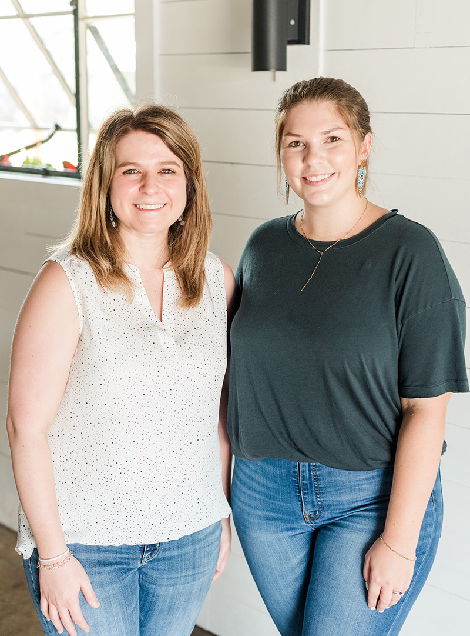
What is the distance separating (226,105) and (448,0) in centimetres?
75

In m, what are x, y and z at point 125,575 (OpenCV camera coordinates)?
(-0.23, 0.55, 1.42)

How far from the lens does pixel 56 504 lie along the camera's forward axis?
1.37 metres

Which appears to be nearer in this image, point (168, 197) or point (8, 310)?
point (168, 197)

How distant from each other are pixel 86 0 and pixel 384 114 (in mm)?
1423

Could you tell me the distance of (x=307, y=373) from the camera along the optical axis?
145cm

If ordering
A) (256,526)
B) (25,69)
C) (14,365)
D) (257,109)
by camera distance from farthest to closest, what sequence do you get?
(25,69), (257,109), (256,526), (14,365)

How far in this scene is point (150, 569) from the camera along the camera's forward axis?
4.81ft

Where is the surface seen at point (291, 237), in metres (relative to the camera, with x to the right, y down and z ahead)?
(0.13, -0.19, 1.58)

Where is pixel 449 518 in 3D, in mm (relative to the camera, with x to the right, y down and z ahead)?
(616, 573, 1923)

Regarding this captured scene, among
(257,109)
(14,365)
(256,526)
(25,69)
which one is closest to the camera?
(14,365)

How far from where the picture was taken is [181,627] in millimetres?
1550

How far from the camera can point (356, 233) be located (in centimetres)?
147

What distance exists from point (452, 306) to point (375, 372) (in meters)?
0.20

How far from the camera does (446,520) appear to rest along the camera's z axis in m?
1.93

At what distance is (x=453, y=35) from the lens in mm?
1661

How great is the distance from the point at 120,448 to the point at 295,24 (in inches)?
49.7

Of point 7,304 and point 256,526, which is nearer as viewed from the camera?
point 256,526

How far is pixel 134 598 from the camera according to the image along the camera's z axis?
145cm

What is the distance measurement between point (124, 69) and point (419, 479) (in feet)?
6.39

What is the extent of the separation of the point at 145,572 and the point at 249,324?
1.95 feet

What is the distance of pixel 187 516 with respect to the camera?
1.48 metres
